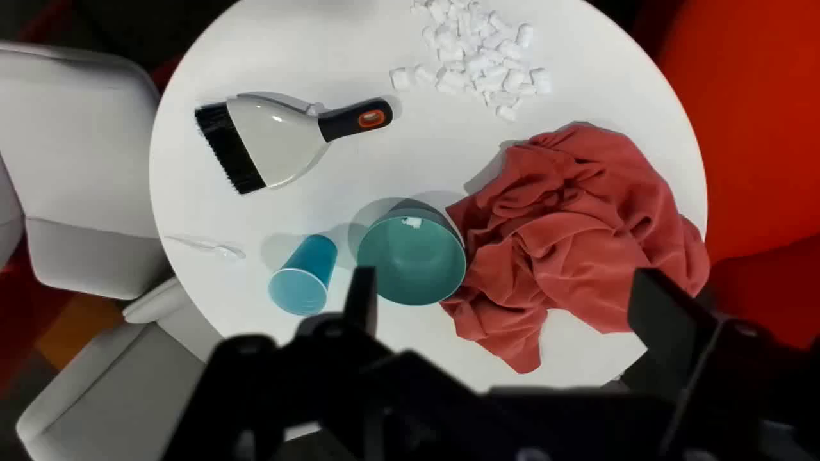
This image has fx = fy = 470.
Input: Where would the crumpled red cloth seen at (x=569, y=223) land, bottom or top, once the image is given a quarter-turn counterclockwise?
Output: top
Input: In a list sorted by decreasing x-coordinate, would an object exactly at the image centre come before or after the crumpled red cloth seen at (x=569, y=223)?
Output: after
